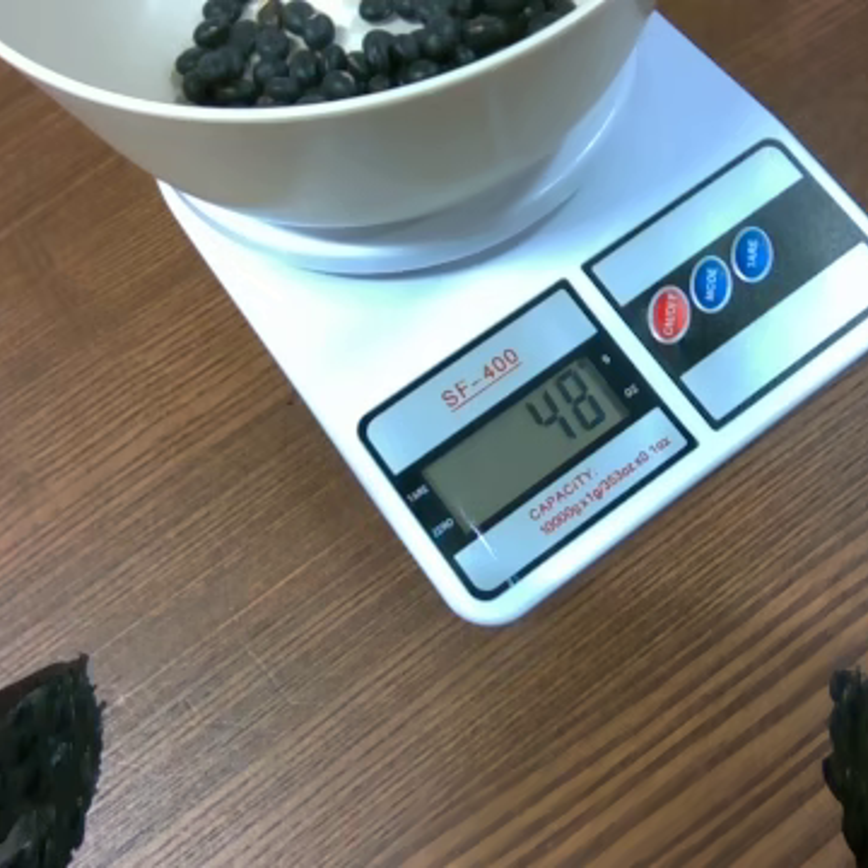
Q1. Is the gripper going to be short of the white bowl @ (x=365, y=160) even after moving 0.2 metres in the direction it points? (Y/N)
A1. N

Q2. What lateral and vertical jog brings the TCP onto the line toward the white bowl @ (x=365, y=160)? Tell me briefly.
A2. The move is 0.021 metres to the left and 0.054 metres up.

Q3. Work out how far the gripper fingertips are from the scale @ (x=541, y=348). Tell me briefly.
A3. Looks like 0.122 metres.

